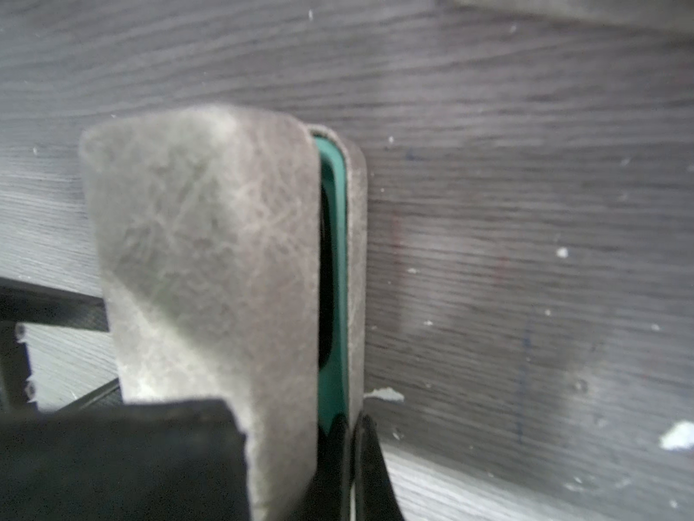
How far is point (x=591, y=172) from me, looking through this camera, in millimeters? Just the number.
58

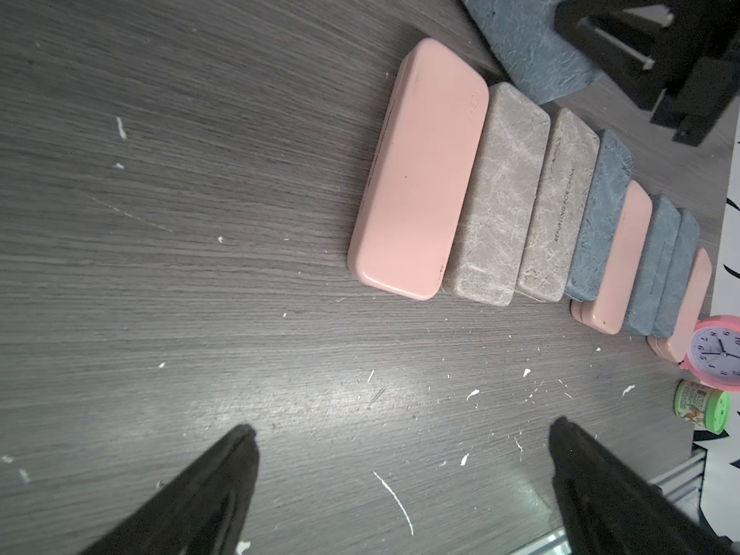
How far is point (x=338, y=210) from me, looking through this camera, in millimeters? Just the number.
217

